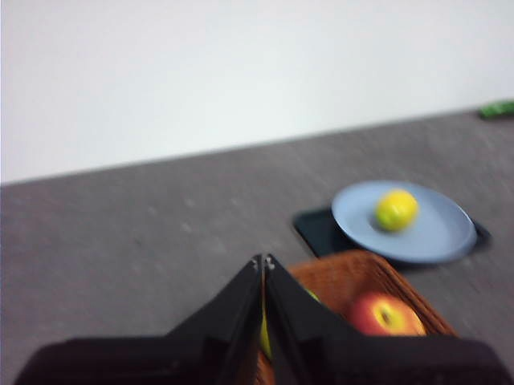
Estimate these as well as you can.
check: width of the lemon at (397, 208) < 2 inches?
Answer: no
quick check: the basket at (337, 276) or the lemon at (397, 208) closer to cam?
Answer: The basket is closer.
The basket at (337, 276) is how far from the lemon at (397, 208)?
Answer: Roughly 172 millimeters.
